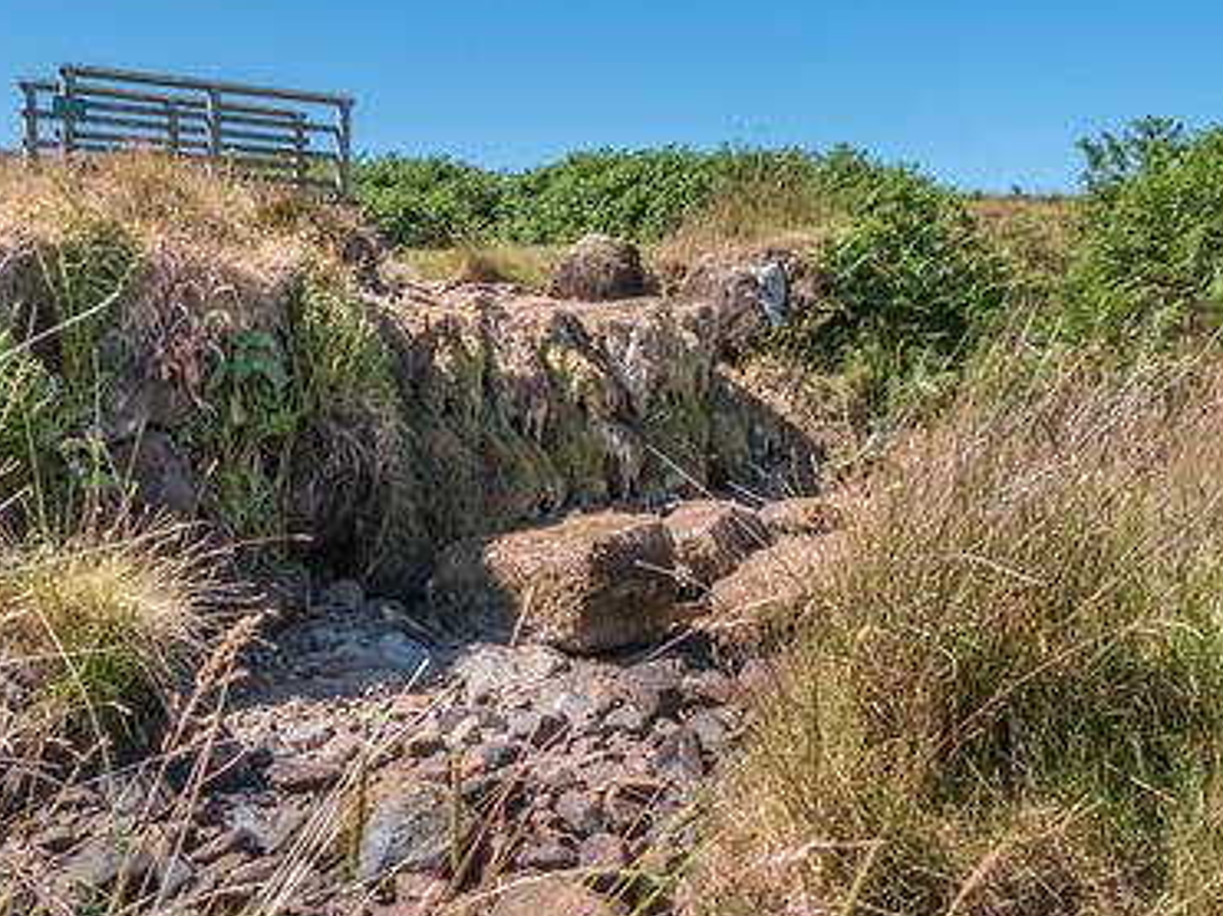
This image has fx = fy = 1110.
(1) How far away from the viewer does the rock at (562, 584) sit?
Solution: 12.0 ft.
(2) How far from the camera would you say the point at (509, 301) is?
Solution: 16.8 ft.
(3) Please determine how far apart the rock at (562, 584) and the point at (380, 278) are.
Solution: 5.9 ft.
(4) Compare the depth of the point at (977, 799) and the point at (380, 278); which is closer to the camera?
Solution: The point at (977, 799).
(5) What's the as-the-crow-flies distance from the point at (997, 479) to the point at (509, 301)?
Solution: 9.9 ft.
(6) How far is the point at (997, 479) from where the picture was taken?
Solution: 7.8 ft.
